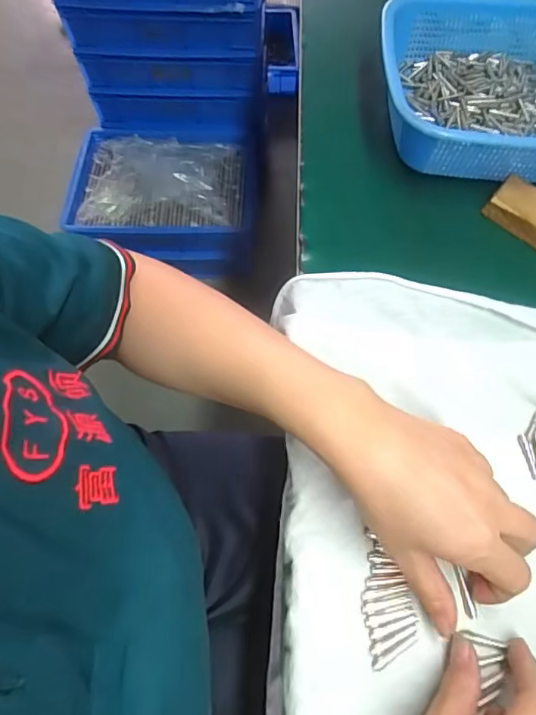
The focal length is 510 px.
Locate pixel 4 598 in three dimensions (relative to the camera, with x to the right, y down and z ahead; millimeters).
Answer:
(-88, 78, 199)

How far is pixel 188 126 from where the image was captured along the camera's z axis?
3.828ft

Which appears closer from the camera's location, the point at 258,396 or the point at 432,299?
the point at 258,396

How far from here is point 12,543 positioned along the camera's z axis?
8.14 inches

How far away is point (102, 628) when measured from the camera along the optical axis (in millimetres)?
226

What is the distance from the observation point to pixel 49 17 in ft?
5.56

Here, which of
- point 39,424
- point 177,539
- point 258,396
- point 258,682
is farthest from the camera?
point 258,682

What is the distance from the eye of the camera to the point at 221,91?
1.08 m

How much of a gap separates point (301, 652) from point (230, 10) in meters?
1.02

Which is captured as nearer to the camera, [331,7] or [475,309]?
[475,309]

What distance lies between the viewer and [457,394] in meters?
0.37

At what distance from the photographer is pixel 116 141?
116.4 cm

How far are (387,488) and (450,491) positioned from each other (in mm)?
33

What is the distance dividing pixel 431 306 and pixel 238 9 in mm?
830

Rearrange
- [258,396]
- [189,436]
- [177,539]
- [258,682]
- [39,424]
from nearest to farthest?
[39,424]
[177,539]
[258,396]
[258,682]
[189,436]

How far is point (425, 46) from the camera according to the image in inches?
19.40

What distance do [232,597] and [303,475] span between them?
0.16m

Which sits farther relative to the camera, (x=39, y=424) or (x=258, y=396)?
(x=258, y=396)

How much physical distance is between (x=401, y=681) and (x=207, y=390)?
19.3 centimetres

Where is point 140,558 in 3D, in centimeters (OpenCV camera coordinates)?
(-5.3, 8.2, 24.3)

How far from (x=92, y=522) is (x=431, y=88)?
19.11 inches

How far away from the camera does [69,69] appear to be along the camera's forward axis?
1714 millimetres

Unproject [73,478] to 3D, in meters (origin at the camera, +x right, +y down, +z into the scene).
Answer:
(-0.078, 0.046, 0.230)
